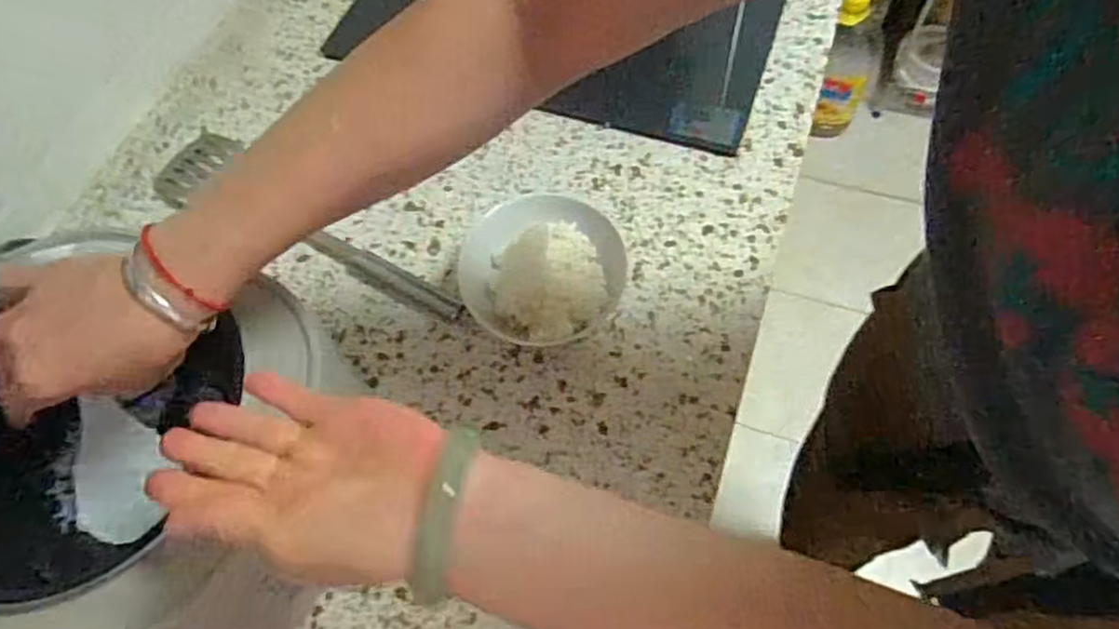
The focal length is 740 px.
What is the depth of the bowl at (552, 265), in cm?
60.5
